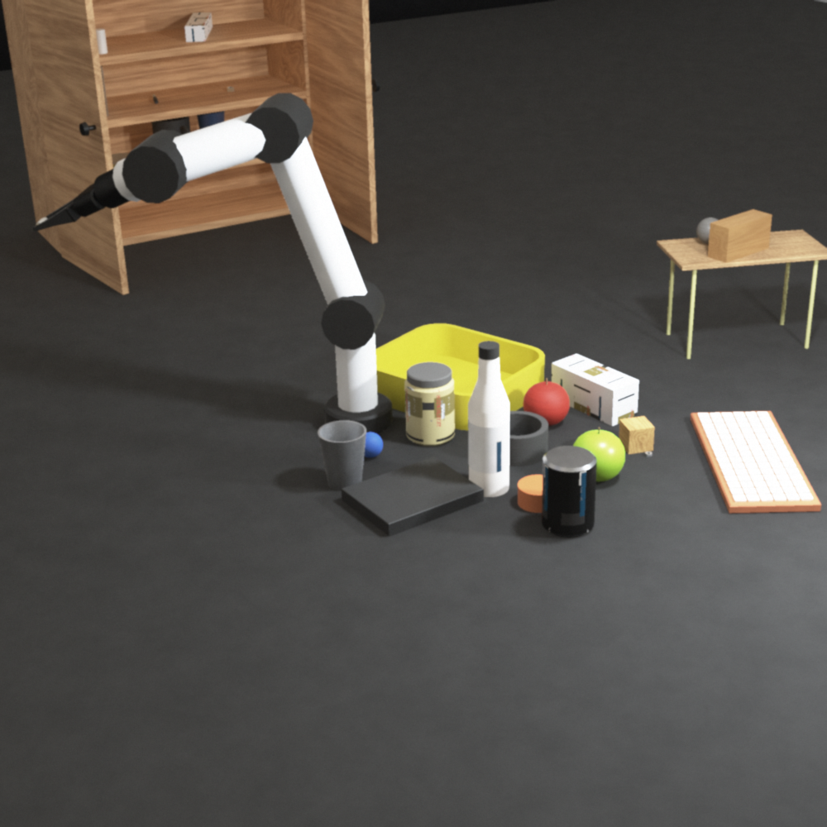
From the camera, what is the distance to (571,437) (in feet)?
7.084

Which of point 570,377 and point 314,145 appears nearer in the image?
point 570,377

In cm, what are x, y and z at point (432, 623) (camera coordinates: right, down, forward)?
(2.5, 26.5, 171.0)

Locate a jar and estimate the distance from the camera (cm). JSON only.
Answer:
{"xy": [429, 403], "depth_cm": 210.3}

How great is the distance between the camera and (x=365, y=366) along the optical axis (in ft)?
7.049

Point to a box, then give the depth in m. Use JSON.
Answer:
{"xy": [412, 495], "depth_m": 1.961}

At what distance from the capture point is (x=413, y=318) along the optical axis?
8.605ft

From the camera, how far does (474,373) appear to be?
2.380 meters

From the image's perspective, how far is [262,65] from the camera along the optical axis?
3291 millimetres

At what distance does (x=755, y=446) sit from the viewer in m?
2.077

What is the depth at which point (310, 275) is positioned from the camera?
9.357ft

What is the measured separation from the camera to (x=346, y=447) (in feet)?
6.494

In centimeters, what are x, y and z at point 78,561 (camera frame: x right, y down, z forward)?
(-46.0, 20.4, 186.1)

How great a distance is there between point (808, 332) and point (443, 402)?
75.0 cm

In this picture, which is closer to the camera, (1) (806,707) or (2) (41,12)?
(1) (806,707)

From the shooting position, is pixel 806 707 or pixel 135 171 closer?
pixel 806 707

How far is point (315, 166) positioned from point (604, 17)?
372.2 cm

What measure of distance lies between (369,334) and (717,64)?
2928 mm

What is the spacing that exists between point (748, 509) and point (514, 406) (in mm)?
465
